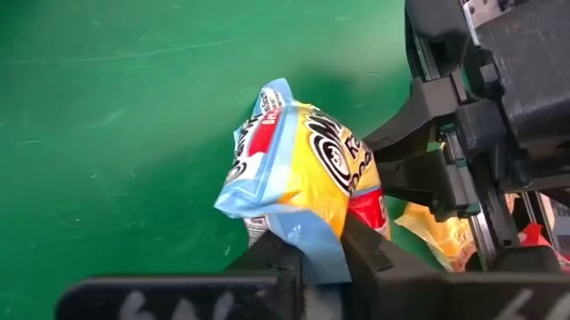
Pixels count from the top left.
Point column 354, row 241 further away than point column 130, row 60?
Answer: Nope.
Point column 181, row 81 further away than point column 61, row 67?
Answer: Yep.
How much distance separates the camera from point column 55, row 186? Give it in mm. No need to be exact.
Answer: ~109 mm.
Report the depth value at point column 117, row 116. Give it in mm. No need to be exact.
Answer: ~123 mm.
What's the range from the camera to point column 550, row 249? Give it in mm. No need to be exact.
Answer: ~116 mm.
